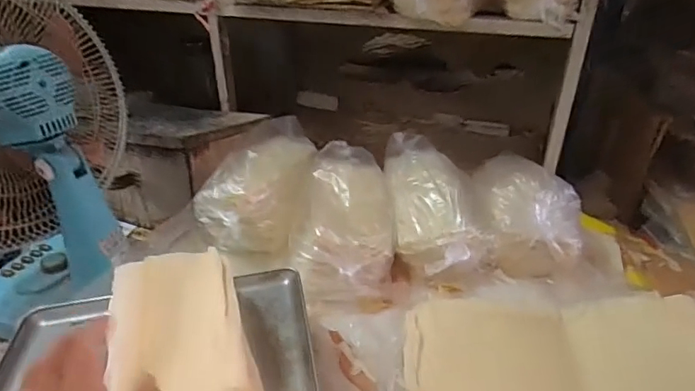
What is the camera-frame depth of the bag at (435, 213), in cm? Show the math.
Opposite edges: (417, 134), (438, 276)
Actual span across the line of sight ≈ 25.4 cm
Apparent span = √((438 - 417)² + (276 - 134)²) = 144 px
Focal length ≈ 470 px
Distance from the camera = focal length · actual span / apparent span = 470 · 25.4 / 144 = 82.9 cm
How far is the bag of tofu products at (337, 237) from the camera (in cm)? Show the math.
Opposite edges: (344, 141), (344, 310)
Actual span across the line of sight ≈ 29.1 cm
Apparent span = 310 - 141 = 169 px
Distance from the camera = focal length · actual span / apparent span = 470 · 29.1 / 169 = 80.9 cm
